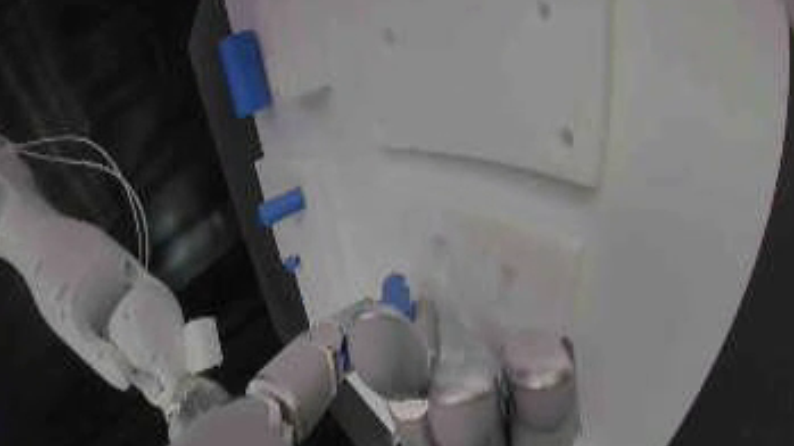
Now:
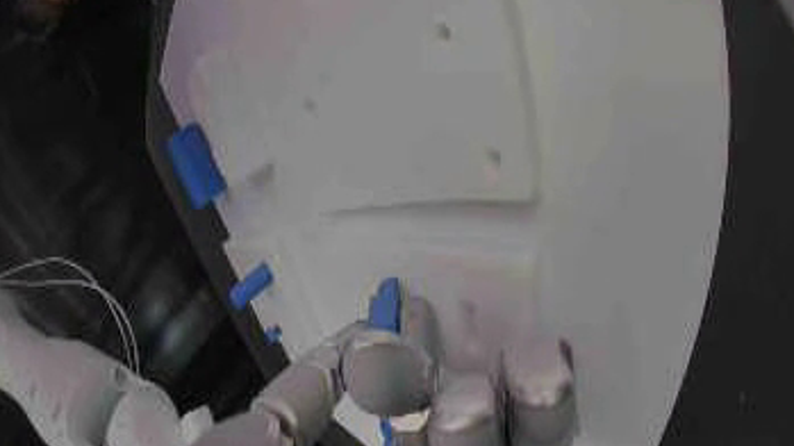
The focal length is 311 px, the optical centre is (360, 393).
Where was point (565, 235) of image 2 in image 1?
[614, 233]
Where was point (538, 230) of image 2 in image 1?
[589, 221]
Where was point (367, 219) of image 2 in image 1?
[420, 166]
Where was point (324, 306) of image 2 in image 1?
[353, 243]
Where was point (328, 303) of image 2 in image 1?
[359, 242]
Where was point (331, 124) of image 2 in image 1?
[406, 61]
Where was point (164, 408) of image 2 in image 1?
[170, 309]
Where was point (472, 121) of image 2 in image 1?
[551, 99]
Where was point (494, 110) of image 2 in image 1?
[575, 95]
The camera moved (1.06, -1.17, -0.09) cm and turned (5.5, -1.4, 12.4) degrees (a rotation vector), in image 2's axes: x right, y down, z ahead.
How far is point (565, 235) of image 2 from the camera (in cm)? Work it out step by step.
Match in image 1: (614, 233)
Lens distortion: too large to triangulate
Depth by eye ≈ 7.6 cm
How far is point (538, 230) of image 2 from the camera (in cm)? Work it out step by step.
Match in image 1: (589, 221)
Lens distortion: too large to triangulate
Depth by eye ≈ 8.2 cm
